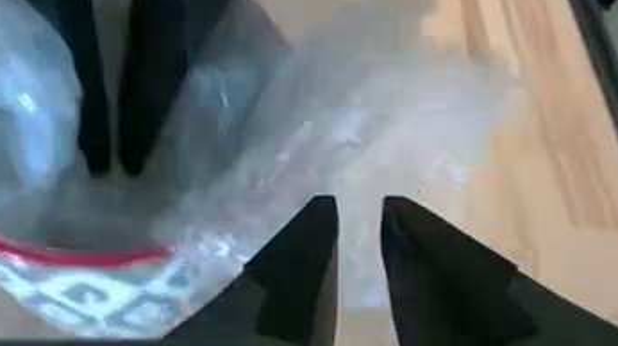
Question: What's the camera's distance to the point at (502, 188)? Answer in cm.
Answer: 27.0

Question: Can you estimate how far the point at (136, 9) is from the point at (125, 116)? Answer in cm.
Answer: 2.9

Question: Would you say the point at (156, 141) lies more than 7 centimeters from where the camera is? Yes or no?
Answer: Yes.

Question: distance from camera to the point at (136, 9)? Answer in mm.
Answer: 142

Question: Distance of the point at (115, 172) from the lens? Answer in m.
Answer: 0.156

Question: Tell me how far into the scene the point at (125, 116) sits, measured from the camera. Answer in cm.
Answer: 15.2

